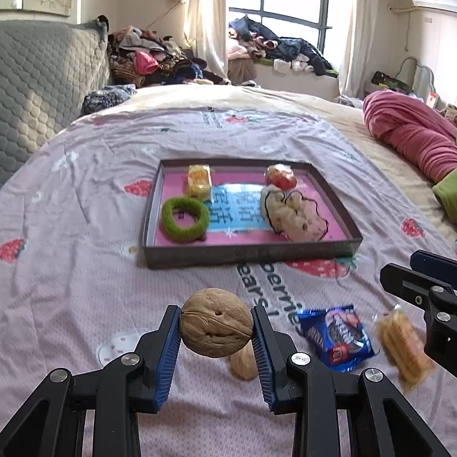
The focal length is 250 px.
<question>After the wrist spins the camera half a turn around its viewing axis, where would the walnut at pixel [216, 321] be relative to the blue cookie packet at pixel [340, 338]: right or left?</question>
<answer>Right.</answer>
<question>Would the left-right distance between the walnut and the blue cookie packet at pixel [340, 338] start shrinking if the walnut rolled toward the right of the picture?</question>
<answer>Yes.</answer>
